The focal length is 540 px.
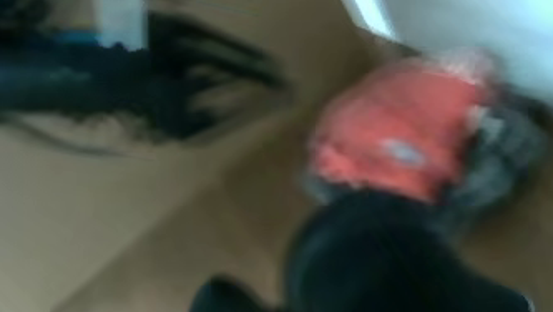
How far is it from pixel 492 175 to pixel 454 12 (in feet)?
0.83

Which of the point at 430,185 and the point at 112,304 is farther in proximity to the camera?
the point at 112,304

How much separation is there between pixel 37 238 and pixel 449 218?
67.3 cm

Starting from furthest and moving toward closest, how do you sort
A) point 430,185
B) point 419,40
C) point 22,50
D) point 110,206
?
point 110,206
point 419,40
point 430,185
point 22,50

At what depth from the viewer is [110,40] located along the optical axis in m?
0.36

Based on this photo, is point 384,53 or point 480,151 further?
point 384,53

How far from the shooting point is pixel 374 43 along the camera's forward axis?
1.02 m

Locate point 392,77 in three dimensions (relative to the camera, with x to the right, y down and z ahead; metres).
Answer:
(0.152, -0.102, 0.692)

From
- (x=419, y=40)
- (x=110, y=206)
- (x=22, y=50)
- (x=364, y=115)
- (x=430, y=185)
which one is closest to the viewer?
(x=22, y=50)

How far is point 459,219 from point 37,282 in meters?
0.72

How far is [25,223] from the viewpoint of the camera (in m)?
0.93

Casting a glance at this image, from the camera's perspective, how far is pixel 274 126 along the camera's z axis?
1.01 metres

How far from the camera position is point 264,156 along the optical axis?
3.179 ft

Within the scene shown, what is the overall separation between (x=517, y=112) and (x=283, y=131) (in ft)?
1.49

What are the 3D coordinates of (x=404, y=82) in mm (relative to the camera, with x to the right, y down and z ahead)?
(164, -94, 675)

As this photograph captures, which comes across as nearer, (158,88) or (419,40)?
(158,88)

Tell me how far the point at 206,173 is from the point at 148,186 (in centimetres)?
10.2

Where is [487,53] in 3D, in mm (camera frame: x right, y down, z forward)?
(299, -145, 734)

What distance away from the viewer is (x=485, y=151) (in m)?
0.62

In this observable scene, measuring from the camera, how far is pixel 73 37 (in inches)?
14.22

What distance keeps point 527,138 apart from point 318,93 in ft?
1.42

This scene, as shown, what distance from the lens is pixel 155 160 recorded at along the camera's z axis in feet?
3.15

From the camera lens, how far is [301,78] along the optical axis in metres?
1.02
